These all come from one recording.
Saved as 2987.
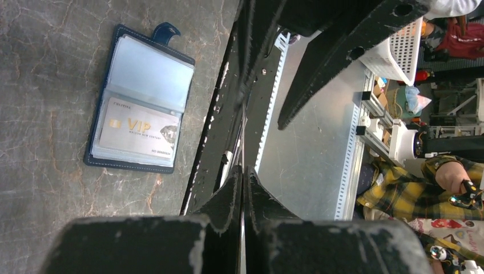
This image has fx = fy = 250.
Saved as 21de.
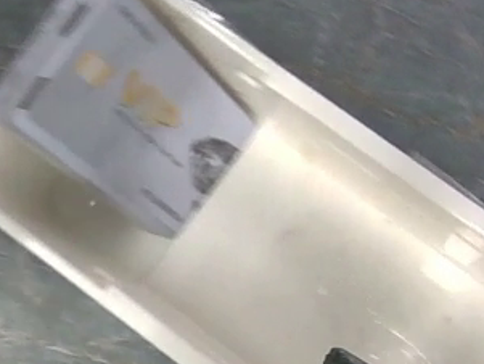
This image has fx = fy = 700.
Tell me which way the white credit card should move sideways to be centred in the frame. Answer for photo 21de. Right.
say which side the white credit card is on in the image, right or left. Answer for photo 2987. Left.
